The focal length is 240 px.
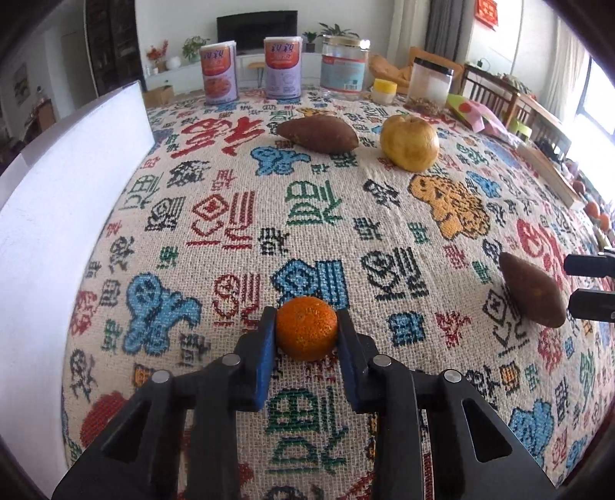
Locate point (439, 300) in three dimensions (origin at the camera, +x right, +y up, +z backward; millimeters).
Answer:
(87, -30, -134)

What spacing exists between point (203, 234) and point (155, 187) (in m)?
0.096

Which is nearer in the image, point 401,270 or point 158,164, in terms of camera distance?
point 401,270

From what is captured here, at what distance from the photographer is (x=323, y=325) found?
10.4cm

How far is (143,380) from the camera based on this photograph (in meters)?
0.097

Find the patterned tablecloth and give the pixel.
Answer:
[346, 215]

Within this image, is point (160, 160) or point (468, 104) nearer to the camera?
point (160, 160)

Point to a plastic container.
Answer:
(429,83)

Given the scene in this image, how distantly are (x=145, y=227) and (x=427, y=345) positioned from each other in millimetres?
220

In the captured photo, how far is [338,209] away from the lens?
0.181m

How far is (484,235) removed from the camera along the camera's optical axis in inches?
6.83

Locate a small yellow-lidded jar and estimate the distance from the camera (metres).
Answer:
(384, 89), 0.345 metres

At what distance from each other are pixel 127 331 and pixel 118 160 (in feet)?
0.595

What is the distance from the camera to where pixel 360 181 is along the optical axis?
20.3 centimetres

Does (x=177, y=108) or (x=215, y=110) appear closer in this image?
(x=215, y=110)

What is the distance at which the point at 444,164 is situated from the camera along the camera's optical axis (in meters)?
0.244

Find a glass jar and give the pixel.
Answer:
(343, 65)

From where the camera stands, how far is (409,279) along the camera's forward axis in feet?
0.472

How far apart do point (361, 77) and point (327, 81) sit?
0.206 feet

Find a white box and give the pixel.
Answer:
[69, 215]

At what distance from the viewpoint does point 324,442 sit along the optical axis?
8.8 centimetres

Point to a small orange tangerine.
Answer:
(306,328)

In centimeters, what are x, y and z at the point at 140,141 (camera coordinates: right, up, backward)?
(-20.2, 14.0, -21.7)
